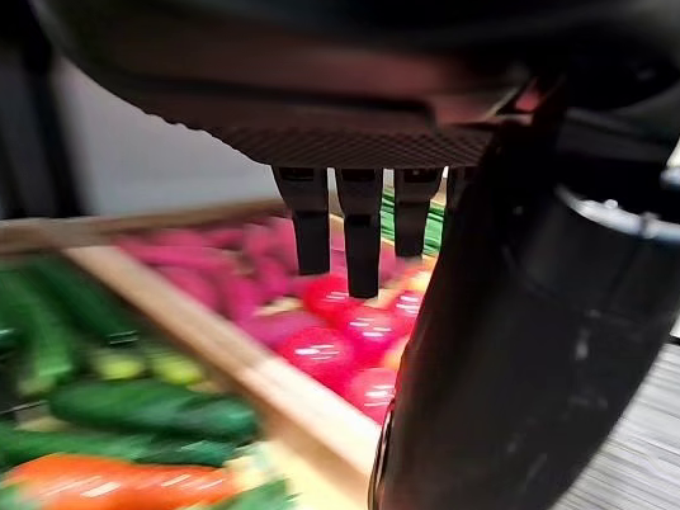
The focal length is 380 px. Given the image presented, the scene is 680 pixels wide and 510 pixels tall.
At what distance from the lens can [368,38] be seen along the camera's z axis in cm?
4.6

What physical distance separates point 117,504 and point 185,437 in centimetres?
5.8

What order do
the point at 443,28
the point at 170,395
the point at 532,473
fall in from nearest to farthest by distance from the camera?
the point at 443,28 < the point at 532,473 < the point at 170,395

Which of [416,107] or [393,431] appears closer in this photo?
[416,107]

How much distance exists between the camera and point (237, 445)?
11.40 inches

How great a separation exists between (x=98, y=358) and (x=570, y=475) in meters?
0.365

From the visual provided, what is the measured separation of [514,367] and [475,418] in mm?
13

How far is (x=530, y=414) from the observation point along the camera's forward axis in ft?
0.196

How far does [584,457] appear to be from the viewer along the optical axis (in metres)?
0.062

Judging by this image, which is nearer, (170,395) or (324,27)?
(324,27)

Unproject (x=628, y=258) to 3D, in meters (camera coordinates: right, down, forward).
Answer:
(0.038, 0.000, 0.047)

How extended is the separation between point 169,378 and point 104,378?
0.046 meters

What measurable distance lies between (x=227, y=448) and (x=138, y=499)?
59 millimetres

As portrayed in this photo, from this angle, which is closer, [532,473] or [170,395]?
[532,473]

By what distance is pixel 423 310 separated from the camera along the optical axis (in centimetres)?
7.1

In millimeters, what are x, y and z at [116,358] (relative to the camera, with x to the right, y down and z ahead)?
(-185, 87, 342)

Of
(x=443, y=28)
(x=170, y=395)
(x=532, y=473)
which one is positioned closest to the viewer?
(x=443, y=28)

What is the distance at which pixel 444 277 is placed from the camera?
0.064 meters

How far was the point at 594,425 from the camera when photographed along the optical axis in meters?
0.059

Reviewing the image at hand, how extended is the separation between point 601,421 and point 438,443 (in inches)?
1.11

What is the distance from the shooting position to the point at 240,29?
47mm

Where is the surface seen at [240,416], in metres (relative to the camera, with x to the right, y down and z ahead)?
(-0.075, 0.124, 0.301)

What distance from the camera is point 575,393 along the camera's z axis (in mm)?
56
